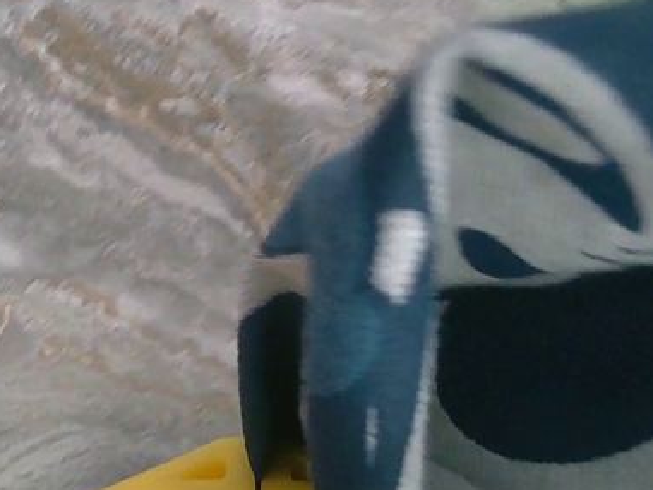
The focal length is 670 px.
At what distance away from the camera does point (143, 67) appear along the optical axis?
10.04 inches

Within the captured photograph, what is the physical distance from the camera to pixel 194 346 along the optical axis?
0.235m

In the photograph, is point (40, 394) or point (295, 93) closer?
point (40, 394)

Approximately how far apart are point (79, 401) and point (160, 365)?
0.030 meters

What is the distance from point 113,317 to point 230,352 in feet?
0.146

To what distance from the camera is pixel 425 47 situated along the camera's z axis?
14.04 inches

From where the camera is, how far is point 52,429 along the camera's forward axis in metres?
0.199

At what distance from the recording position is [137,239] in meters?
0.234

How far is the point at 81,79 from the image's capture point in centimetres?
23.8

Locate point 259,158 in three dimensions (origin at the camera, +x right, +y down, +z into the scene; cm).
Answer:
(-2.8, -3.6, 27.5)

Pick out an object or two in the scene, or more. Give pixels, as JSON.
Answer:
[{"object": "t-shirt", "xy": [549, 345]}]

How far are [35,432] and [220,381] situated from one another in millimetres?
65

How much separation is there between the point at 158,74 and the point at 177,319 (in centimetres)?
9.8

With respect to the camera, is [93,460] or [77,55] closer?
[93,460]

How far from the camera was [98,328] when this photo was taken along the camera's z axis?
216mm

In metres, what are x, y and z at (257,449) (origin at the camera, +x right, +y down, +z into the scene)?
(-0.008, 0.024, 0.080)

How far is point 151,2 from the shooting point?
0.873 feet

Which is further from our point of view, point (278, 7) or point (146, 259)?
point (278, 7)
